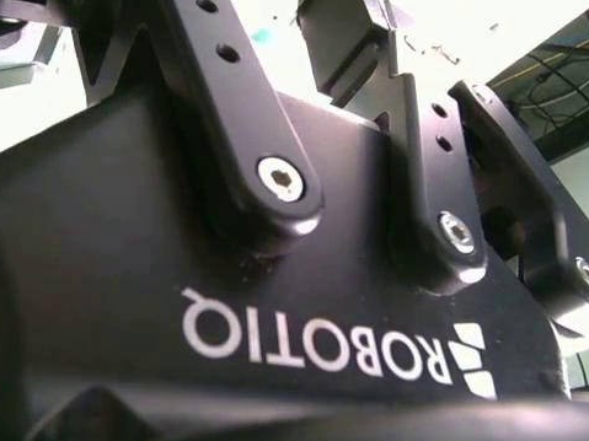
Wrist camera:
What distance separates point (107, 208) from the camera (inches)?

Looks like 2.6 inches.

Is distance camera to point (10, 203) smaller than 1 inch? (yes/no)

No

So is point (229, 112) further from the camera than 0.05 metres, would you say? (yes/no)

Yes

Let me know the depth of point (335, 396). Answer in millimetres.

Point (335, 396) sits about 69 millimetres away.

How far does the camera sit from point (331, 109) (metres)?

Point (331, 109) sits about 0.108 metres away.

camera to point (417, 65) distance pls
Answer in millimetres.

129 millimetres, roughly.

